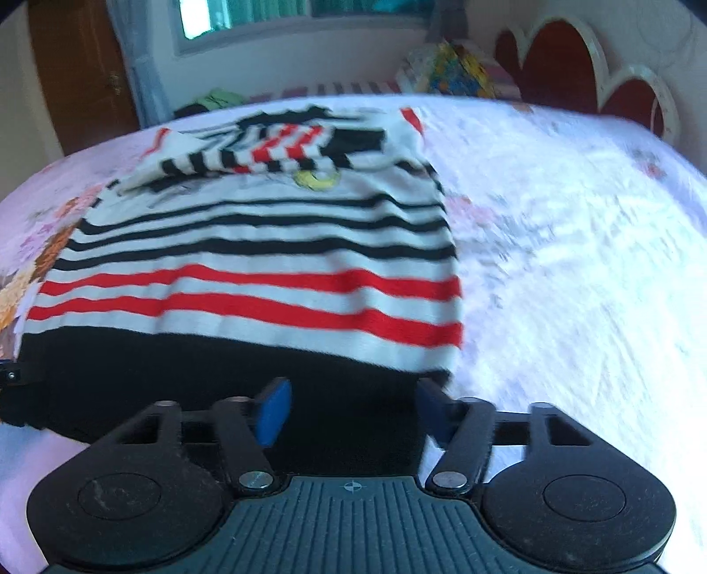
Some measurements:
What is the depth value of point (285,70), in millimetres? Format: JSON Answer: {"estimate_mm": 1553}
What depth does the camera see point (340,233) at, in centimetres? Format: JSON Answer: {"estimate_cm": 27.7}
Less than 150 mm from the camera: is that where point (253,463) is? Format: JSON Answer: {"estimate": true}
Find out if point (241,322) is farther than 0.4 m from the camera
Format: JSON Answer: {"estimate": false}
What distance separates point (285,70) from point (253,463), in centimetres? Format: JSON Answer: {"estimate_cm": 209.0}
